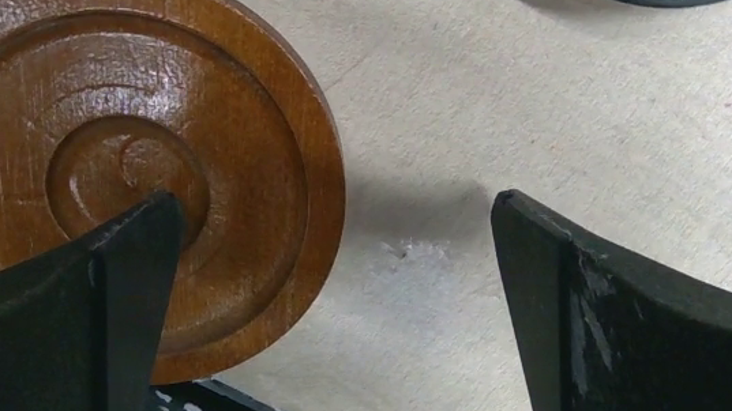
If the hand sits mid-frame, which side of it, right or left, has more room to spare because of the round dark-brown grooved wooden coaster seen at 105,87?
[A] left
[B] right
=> B
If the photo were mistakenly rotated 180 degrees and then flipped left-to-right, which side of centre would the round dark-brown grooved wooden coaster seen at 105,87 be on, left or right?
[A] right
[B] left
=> B
